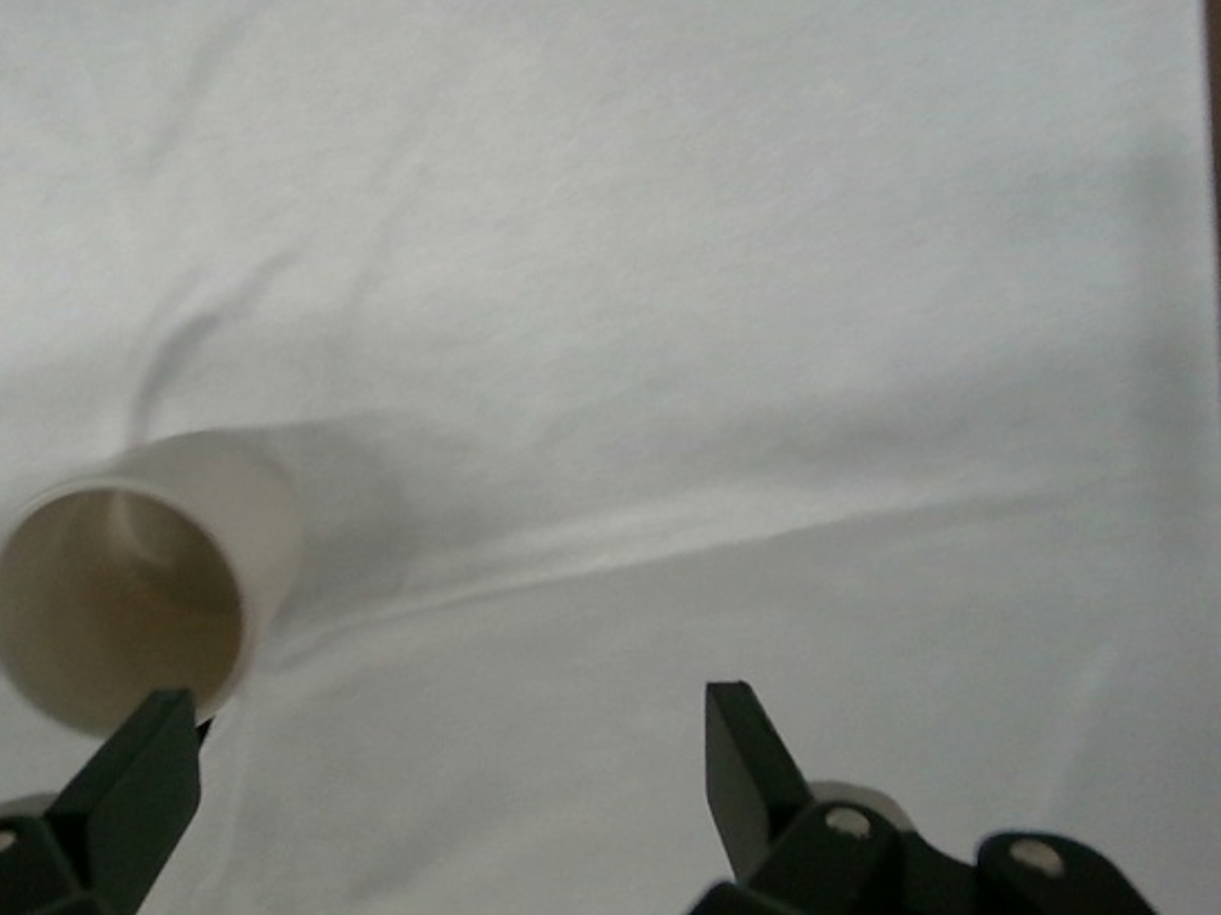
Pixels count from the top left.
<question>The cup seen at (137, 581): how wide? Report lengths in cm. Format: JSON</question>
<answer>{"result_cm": 9.1}</answer>
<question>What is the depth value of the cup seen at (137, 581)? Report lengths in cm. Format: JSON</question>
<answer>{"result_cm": 36.0}</answer>
